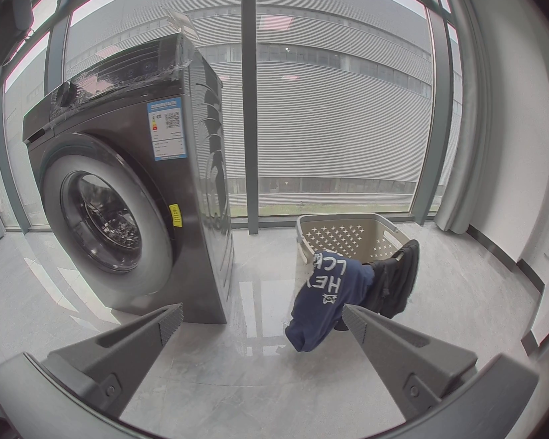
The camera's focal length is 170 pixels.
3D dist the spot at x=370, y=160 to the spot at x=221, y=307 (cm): 132
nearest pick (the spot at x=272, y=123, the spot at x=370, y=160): spot at x=272, y=123
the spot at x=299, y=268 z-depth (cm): 60
